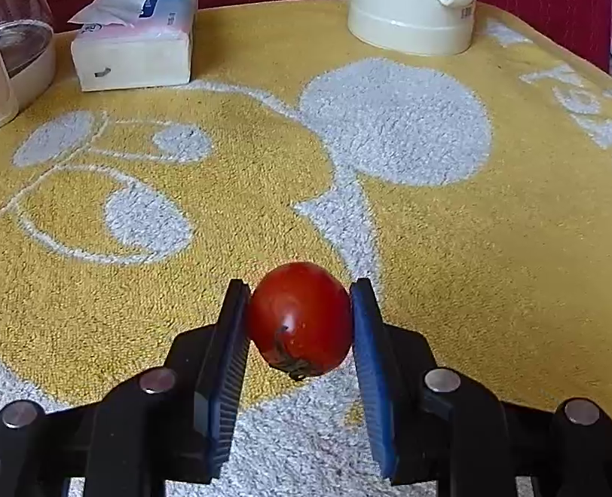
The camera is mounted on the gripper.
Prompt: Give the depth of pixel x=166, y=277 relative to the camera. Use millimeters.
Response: 210 millimeters.

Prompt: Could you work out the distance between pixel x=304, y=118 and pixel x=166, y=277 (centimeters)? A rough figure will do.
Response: 15 centimeters.

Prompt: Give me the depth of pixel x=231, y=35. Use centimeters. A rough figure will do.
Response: 39 centimeters.

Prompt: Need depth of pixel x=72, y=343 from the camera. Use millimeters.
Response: 182 millimeters.

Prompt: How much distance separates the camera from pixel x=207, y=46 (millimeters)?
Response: 379 millimeters.

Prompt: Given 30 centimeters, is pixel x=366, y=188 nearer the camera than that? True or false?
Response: True.

